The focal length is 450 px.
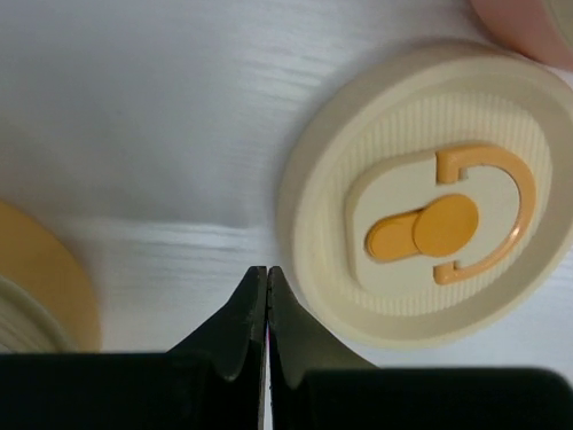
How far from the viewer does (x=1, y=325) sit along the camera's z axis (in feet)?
0.35

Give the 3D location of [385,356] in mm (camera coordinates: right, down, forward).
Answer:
(46, 66, 210)

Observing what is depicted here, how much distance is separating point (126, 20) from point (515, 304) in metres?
0.18

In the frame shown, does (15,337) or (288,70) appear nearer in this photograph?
(15,337)

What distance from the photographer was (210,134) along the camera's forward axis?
146 mm

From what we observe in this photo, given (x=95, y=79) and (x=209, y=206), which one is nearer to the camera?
(x=95, y=79)

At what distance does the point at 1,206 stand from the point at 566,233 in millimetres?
205

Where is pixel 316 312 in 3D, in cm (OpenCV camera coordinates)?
(1.1, 3.6, 16.6)

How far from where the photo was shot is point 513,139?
161 mm

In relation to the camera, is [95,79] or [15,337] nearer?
[15,337]

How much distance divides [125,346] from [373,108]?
0.425ft

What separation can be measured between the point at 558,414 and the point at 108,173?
0.14 m

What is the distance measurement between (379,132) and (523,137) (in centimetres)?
5.7

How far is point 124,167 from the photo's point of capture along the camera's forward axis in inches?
5.66

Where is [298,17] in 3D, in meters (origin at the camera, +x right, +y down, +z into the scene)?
(0.004, -0.060, 0.136)

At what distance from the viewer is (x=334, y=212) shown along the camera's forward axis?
0.15 m

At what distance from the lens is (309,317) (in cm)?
9.9

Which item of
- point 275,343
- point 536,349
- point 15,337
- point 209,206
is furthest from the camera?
point 536,349

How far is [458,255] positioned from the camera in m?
0.18

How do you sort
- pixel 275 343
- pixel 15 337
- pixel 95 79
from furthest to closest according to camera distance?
pixel 95 79 > pixel 15 337 > pixel 275 343

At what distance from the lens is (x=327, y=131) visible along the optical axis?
0.14 m

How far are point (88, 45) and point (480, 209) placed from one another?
143 mm

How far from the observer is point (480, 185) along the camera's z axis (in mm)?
164
